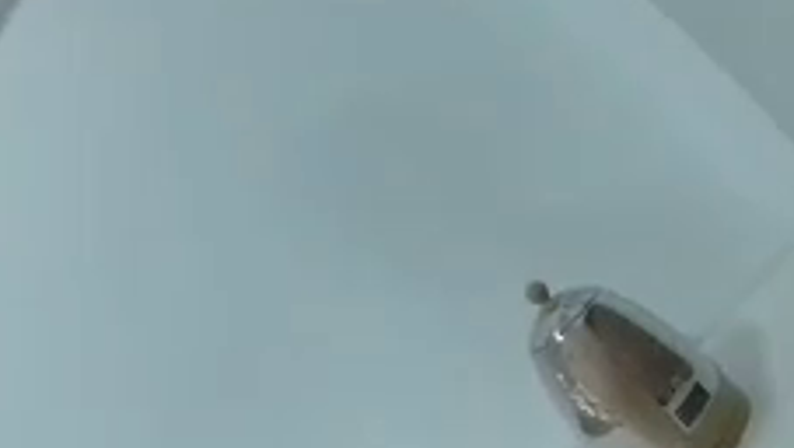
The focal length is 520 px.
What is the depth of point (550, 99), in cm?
68.1
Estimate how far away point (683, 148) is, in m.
0.65
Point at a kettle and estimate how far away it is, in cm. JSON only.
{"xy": [638, 386], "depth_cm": 43.3}
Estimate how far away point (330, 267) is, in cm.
75.8
